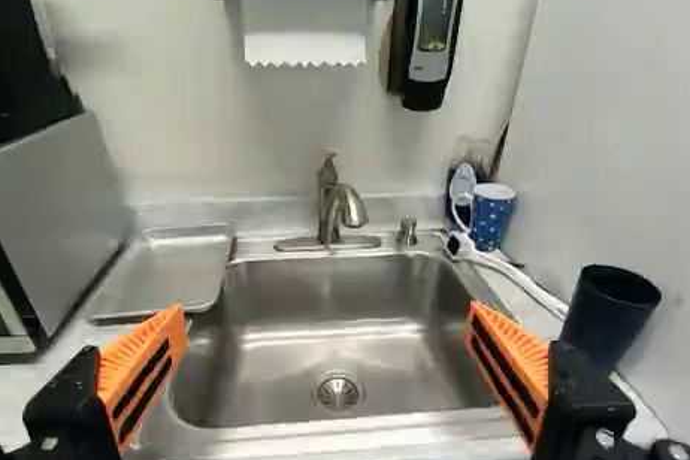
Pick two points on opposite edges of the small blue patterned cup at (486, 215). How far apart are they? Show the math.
Actual size: about 8.2 cm
Opposite edges: (471, 211), (508, 222)
Size in pixels = sqrt((508 - 471)^2 + (222 - 211)^2) = 39 px
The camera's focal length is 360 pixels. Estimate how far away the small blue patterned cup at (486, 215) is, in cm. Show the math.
Depth = focal length * actual size / size in pixels = 360 * 8.2 / 39 = 75.7 cm
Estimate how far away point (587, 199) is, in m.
0.587
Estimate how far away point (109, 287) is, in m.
0.696
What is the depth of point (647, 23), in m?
0.470
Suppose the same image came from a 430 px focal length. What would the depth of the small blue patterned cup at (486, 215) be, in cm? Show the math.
Depth = focal length * actual size / size in pixels = 430 * 8.2 / 39 = 90.4 cm
